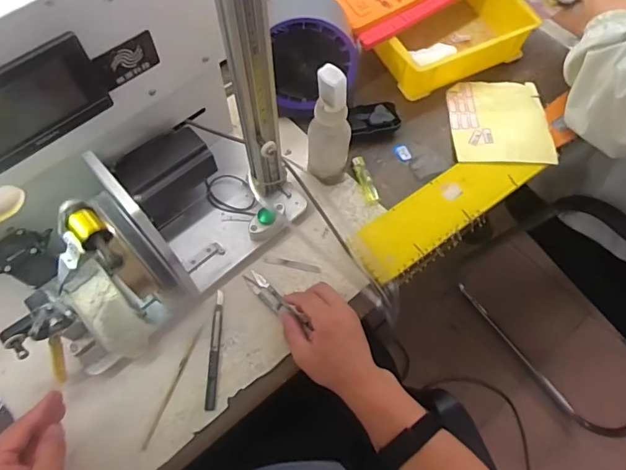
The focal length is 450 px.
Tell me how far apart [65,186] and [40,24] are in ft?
0.662

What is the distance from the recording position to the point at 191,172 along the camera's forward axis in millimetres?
552

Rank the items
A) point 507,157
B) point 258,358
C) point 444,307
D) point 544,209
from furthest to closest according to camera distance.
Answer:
point 444,307
point 544,209
point 507,157
point 258,358

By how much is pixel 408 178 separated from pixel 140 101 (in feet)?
1.266

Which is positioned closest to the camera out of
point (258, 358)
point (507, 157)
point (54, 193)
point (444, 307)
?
point (54, 193)

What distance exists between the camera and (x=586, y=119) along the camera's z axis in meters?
0.641

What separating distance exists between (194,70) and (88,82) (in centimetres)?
12.0

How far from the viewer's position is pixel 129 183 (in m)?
0.519

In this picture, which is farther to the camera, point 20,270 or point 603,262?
point 603,262

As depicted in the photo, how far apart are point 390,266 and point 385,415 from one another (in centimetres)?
18.8

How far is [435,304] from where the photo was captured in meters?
1.261

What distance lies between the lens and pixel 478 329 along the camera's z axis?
122.6 centimetres

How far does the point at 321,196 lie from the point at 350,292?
0.145 metres

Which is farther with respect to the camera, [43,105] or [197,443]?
[197,443]

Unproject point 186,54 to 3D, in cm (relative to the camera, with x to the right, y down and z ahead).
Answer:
(-13.1, -18.6, 46.3)

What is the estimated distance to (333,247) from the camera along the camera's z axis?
618 millimetres

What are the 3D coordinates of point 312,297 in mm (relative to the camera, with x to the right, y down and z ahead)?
(0, 75, 531)

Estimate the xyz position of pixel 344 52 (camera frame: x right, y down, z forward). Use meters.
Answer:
(0.043, -0.248, 0.610)

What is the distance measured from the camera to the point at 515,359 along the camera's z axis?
47.17 inches

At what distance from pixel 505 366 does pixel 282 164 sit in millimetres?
928

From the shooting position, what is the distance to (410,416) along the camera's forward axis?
19.50 inches

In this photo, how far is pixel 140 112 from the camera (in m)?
0.477

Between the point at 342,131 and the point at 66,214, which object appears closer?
the point at 66,214
